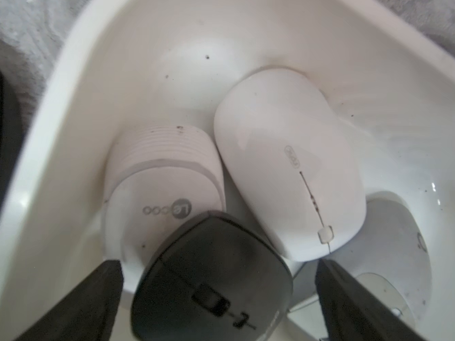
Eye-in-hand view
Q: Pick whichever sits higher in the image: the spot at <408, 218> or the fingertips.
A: The spot at <408, 218>
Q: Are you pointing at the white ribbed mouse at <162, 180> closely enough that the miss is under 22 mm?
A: No
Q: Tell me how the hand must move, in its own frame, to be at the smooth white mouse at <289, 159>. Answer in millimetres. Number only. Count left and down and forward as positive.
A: [-33, -30, 35]
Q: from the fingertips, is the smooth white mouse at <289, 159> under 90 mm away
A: Yes
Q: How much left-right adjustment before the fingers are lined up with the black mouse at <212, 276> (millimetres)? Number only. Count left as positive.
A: 4
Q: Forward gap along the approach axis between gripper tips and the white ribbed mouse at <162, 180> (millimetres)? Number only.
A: 17
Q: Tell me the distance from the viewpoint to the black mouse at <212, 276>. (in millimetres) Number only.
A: 88
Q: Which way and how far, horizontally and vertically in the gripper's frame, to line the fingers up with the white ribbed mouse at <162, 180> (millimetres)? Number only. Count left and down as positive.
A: [26, -31]
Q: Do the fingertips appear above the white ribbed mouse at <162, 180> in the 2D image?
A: No
